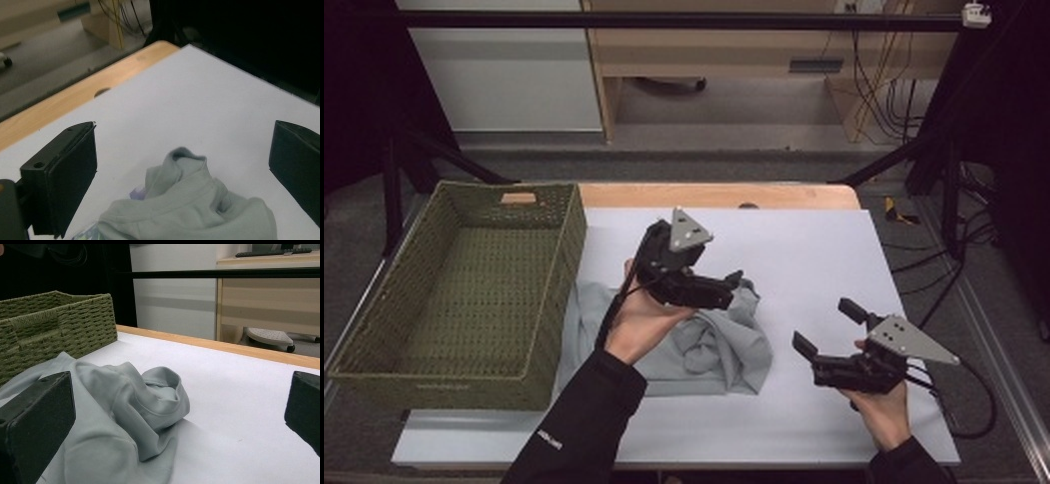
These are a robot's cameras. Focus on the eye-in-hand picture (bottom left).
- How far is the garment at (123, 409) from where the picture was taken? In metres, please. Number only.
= 0.202
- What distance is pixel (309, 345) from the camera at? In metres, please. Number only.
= 1.791
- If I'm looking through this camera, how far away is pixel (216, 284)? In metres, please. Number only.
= 1.371
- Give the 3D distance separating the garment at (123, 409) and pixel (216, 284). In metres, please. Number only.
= 1.348
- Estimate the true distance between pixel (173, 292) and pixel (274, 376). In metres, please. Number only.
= 1.296
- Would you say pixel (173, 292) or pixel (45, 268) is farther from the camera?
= pixel (173, 292)
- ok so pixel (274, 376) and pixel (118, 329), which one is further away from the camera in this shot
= pixel (118, 329)
